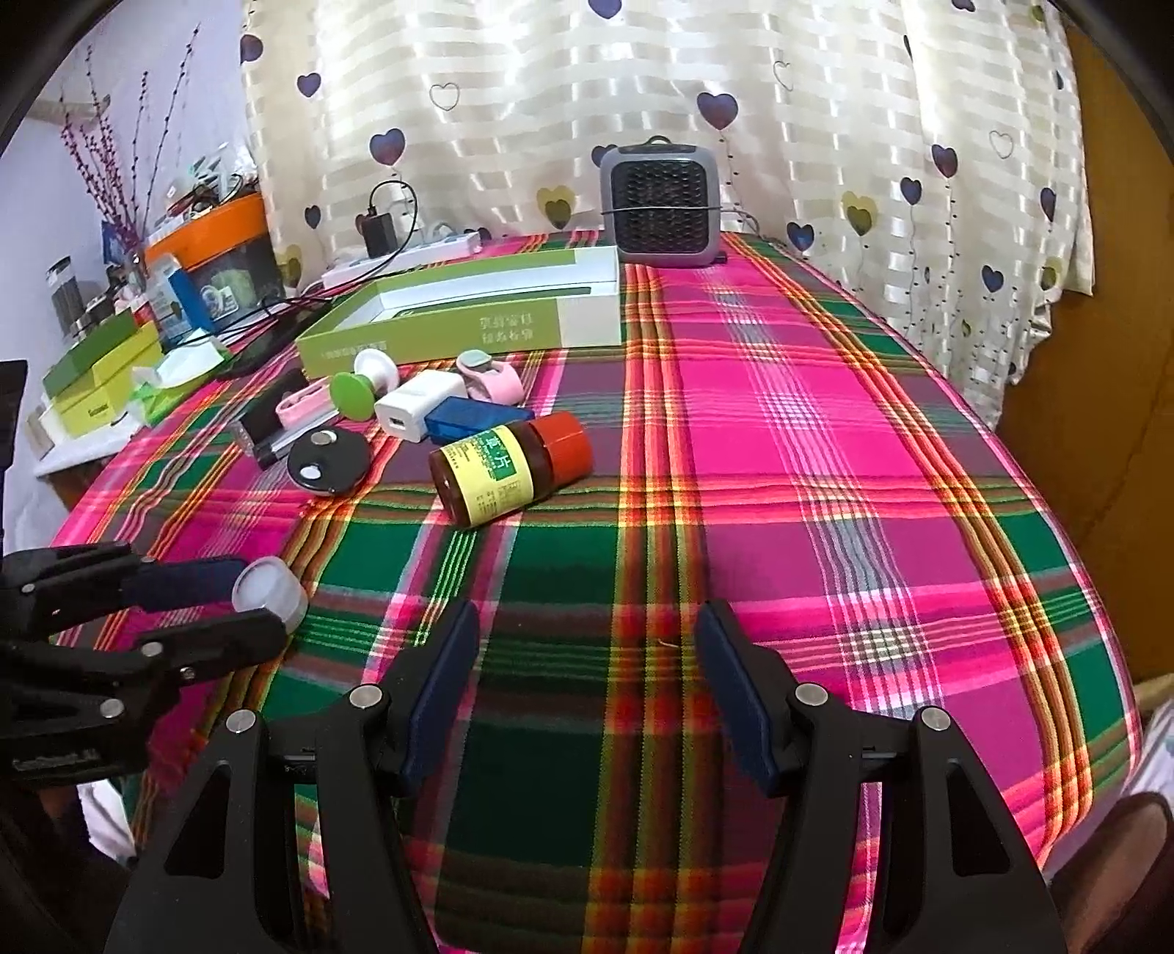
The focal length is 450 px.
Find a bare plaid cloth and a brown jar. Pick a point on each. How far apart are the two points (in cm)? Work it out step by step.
Bare plaid cloth: pixel (784, 465), depth ≈ 17.7 cm
Brown jar: pixel (486, 475), depth ≈ 14.9 cm
Difference across the image ≈ 11.7 cm
Depth difference = 17.7 - 14.9 = 2.8 cm
Total distance = √(difference across the image² + depth difference²) = √(11.7² + 2.8²) = 12.0 cm
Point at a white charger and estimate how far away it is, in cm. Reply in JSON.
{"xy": [401, 412], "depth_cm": 20.6}
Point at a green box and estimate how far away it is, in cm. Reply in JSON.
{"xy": [540, 306], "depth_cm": 25.7}
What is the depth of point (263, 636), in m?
0.111
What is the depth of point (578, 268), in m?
0.370
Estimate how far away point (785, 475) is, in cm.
17.2
